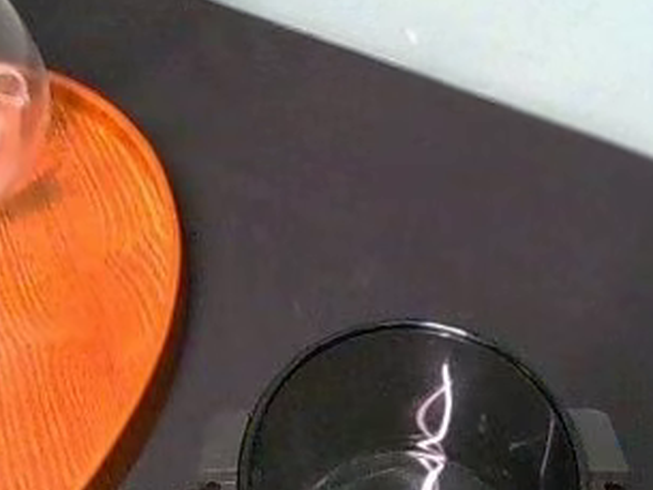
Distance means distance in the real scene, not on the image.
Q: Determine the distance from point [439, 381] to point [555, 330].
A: roughly 13.4 cm
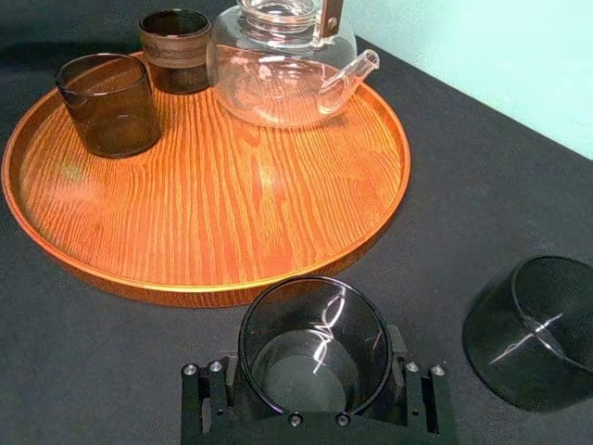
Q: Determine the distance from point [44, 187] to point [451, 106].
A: roughly 39.7 cm
